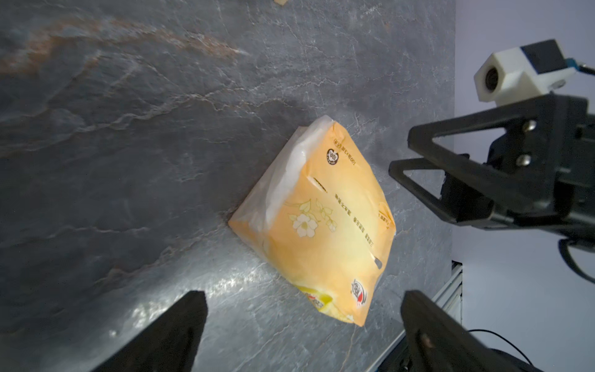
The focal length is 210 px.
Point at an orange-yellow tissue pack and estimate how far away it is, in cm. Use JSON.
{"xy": [312, 217], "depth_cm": 12.9}
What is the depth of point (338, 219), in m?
0.140
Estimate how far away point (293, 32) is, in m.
0.172
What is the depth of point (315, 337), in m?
0.195
